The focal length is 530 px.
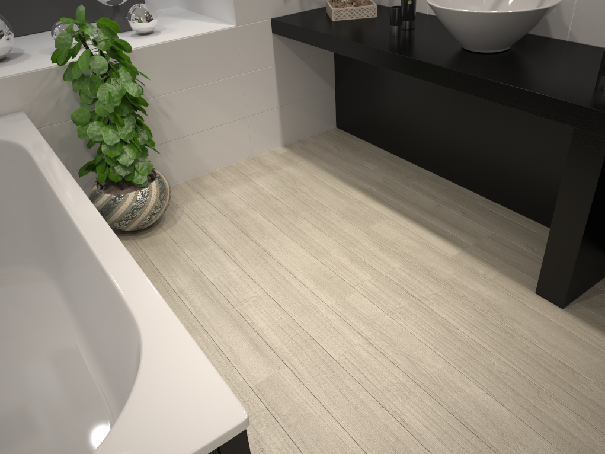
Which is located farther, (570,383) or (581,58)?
(581,58)

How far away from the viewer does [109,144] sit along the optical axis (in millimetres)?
2487

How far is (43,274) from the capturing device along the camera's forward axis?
2495 mm

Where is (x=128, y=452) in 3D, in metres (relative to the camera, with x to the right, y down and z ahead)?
(-0.32, 0.42, 0.99)

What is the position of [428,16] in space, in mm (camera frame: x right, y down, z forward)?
(712, -1189, 2927)

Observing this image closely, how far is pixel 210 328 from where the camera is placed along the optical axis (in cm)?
219

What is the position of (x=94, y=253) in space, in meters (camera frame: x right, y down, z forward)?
(-0.60, 0.08, 1.52)

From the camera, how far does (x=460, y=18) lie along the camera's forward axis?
213cm

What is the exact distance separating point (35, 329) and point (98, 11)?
83.5 inches

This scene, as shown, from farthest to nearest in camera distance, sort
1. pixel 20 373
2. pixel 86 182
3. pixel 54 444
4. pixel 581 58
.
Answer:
pixel 86 182
pixel 581 58
pixel 20 373
pixel 54 444

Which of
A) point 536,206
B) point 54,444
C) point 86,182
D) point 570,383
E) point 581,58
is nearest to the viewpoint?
point 54,444

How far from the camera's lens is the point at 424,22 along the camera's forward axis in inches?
111

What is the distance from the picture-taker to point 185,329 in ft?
4.07

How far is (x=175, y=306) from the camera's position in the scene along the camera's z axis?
2316mm

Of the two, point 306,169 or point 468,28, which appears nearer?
point 468,28

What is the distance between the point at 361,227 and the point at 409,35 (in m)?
1.00

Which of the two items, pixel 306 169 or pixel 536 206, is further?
pixel 306 169

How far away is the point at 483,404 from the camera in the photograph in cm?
181

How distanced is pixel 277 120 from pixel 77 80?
139cm

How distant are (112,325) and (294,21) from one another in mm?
2136

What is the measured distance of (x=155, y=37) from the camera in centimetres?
289

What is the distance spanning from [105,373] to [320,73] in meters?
2.39

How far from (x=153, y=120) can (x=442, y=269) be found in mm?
1782
